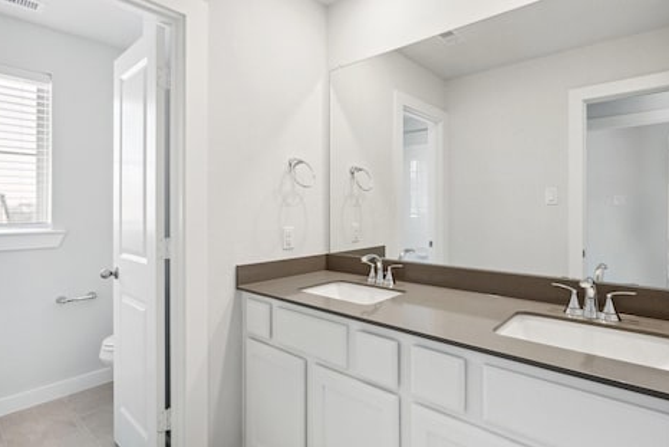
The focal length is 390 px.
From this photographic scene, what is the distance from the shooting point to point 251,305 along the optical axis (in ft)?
6.16

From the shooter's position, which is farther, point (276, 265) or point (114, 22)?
point (114, 22)

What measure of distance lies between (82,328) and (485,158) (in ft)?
9.53

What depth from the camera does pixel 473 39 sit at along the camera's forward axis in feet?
5.48

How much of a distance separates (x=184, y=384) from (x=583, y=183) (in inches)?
72.3

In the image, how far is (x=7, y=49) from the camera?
2.64m

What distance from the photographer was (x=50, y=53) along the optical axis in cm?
278

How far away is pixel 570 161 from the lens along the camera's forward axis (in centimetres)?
145

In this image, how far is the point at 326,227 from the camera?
7.73 feet

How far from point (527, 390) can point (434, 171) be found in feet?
3.84

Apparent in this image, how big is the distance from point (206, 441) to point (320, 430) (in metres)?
0.63

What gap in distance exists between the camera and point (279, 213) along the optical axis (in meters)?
2.10

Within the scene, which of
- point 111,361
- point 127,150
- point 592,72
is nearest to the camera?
point 592,72

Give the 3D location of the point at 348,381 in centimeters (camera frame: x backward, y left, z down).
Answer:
(-143, -6, 56)

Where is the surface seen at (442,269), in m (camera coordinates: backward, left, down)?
(-1.86, -0.53, 0.22)

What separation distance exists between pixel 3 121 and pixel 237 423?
2398mm

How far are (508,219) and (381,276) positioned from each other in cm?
68

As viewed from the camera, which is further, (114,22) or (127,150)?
(114,22)

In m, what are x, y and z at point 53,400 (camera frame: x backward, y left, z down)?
(-2.83, 1.81, 1.14)

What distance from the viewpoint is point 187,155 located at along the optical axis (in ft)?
5.68

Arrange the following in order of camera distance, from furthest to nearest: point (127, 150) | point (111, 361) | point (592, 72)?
point (111, 361) → point (127, 150) → point (592, 72)

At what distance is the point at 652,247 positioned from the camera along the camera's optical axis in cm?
127
